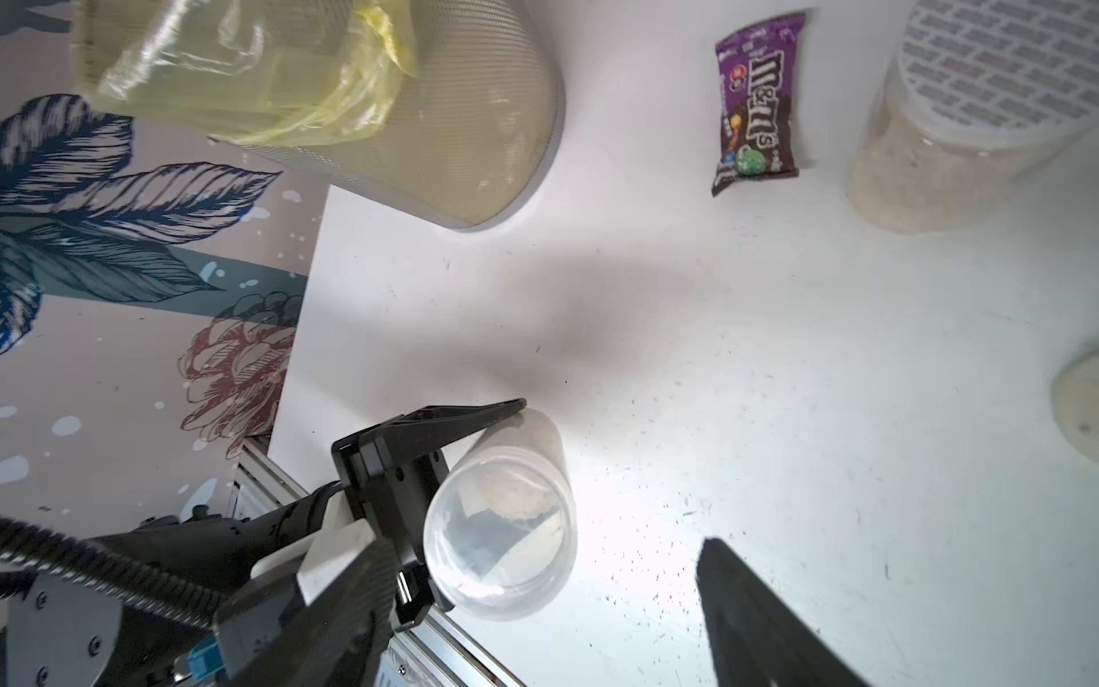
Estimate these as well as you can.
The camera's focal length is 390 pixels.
required jaw opening for the lid located at [501, 511]: 5.5 centimetres
the lid located at [501, 511]/the candy packet located at [757, 53] farther from lens: the candy packet
Euclidean the candy packet located at [757, 53]–the lid located at [501, 511]: 35.3 centimetres
